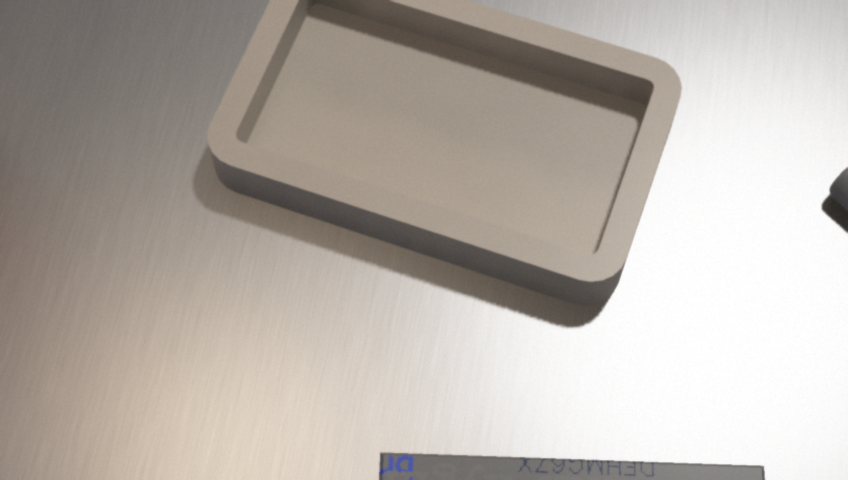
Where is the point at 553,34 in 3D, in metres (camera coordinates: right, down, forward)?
(0.033, -0.053, 0.389)

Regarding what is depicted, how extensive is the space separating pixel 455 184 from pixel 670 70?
0.06 metres

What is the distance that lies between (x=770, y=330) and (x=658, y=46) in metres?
0.09

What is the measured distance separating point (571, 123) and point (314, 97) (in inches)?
2.65

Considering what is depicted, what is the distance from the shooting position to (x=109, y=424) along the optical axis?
1.180 ft

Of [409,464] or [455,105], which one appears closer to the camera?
[409,464]

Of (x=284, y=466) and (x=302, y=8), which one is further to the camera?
(x=302, y=8)

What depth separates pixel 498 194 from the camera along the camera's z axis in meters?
0.38

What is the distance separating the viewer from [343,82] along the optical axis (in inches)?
15.61

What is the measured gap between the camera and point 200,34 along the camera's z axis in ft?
1.33

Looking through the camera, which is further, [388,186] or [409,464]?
[388,186]

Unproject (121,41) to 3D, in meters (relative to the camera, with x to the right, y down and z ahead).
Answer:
(-0.081, -0.053, 0.405)

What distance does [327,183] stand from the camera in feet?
1.22

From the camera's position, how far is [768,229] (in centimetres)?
38.2

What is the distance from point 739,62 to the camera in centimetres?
40.3

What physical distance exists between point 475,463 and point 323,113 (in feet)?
0.36

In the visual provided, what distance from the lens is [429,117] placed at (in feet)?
1.29
